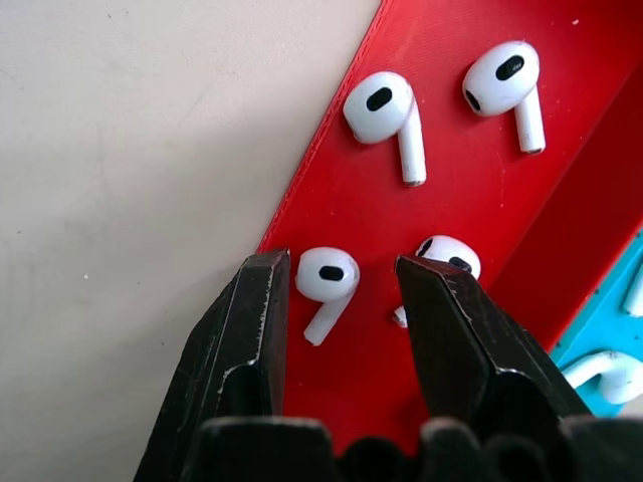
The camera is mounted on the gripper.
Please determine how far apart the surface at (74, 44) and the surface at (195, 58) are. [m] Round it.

0.03 m.

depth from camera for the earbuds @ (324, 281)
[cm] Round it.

10 cm.

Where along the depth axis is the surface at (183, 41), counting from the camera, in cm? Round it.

10 cm.

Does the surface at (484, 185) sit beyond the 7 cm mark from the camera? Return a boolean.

True

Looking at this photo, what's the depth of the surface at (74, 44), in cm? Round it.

10 cm.

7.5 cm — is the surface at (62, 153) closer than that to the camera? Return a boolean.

False

